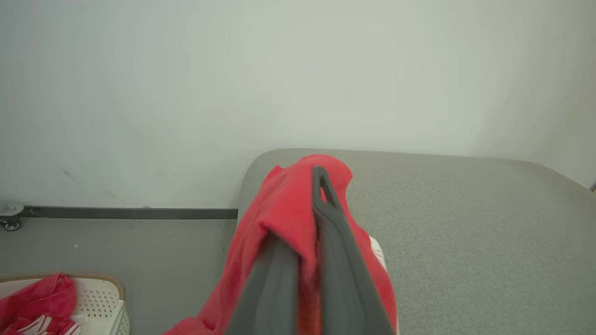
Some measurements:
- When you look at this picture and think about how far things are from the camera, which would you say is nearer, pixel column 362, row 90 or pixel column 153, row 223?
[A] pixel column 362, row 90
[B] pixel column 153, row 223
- A
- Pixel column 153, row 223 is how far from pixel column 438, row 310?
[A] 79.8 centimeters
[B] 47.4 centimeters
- A
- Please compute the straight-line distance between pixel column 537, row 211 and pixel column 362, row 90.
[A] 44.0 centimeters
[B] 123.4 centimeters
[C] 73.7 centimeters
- A
